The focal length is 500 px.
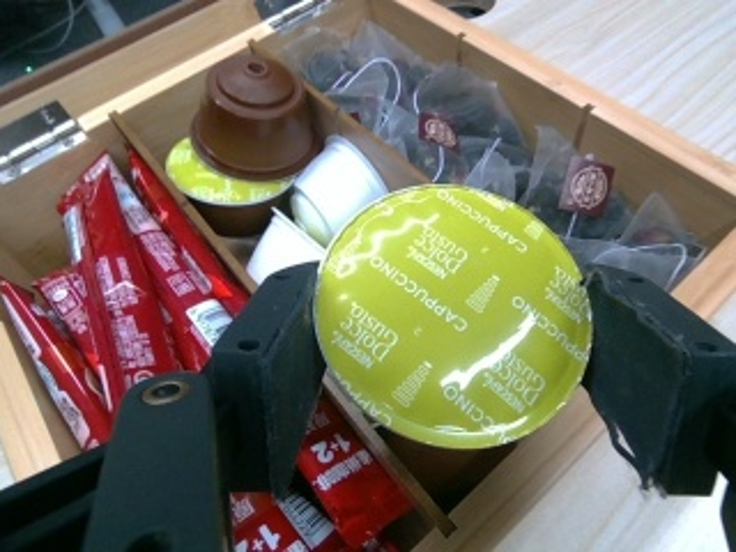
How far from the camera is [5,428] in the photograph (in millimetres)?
150

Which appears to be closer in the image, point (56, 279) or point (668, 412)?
point (668, 412)

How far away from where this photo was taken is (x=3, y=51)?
1.672m

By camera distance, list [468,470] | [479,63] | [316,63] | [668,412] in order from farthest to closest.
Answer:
[316,63] > [479,63] > [468,470] > [668,412]

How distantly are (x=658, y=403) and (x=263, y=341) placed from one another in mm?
57

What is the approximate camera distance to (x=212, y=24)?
0.782ft

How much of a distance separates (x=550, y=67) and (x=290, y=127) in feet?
0.355

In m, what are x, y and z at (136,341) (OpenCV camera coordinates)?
(-0.067, 0.019, 0.151)

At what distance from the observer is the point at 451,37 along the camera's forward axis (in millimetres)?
222

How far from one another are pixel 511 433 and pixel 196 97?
0.710ft

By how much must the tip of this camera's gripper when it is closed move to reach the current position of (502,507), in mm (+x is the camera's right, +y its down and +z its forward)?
(12, 48, 4)

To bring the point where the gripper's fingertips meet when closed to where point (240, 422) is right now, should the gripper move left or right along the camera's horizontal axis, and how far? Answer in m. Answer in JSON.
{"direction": "left", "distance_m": 0.037}

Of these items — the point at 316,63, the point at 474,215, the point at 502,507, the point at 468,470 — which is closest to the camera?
the point at 474,215

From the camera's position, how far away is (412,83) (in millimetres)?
230

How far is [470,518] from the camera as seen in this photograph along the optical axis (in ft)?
0.382

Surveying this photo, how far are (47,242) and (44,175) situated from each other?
0.103 feet

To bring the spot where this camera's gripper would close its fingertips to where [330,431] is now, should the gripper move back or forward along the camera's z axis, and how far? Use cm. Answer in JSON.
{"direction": "forward", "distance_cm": 5.3}

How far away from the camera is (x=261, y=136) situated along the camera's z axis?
0.199m

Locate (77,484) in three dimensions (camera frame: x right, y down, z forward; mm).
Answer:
(-36, 26, 65)

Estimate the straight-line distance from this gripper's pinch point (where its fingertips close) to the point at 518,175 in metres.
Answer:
0.106

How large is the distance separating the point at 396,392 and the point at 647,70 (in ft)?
1.027

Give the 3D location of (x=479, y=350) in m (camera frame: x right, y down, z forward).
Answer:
(0.018, 0.012, 0.079)

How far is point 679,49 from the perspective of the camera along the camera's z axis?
11.89 inches

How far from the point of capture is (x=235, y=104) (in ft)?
0.628

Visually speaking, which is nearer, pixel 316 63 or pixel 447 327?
pixel 447 327

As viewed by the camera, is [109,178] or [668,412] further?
[109,178]

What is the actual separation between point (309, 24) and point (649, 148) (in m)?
0.172
